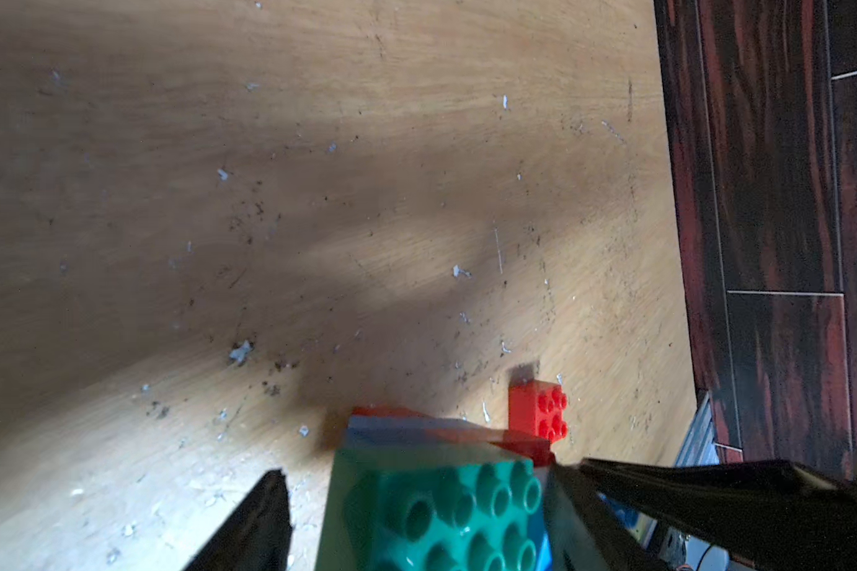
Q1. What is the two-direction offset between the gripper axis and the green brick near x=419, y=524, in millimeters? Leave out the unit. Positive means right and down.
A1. [2, 9]

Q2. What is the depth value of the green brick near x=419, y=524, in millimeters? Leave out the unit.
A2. 97

